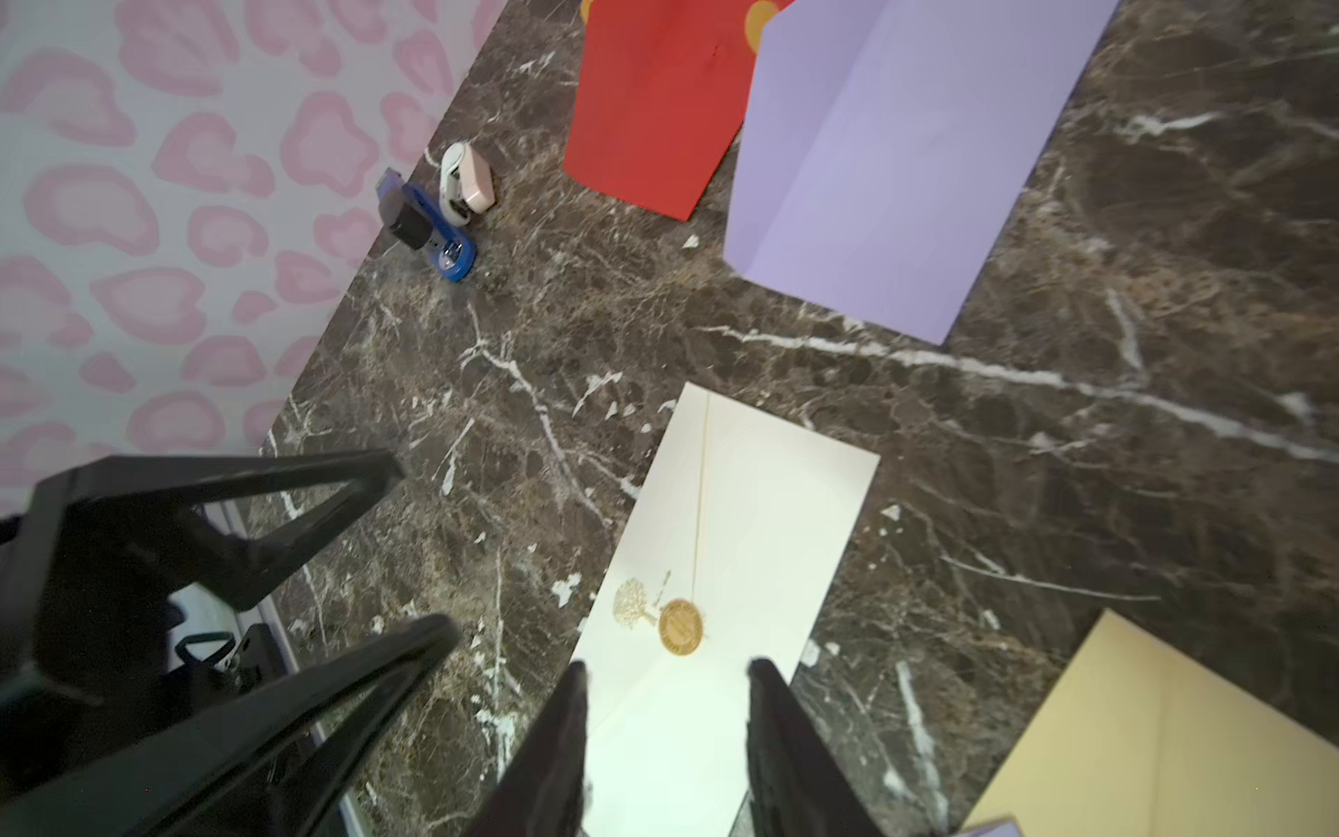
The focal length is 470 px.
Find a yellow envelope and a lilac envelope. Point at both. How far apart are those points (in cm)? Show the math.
Yellow envelope: at (1151, 751), depth ≈ 15.6 cm
Lilac envelope: at (904, 97), depth ≈ 25.5 cm
Gap in the image plane ≈ 26.9 cm
Depth gap = 25.5 - 15.6 = 9.9 cm
Distance = sqrt(gap in the image plane^2 + depth gap^2) = sqrt(26.9^2 + 9.9^2) = 28.7 cm
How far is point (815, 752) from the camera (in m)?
0.069
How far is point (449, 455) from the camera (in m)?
0.357
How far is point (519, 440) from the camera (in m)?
0.327
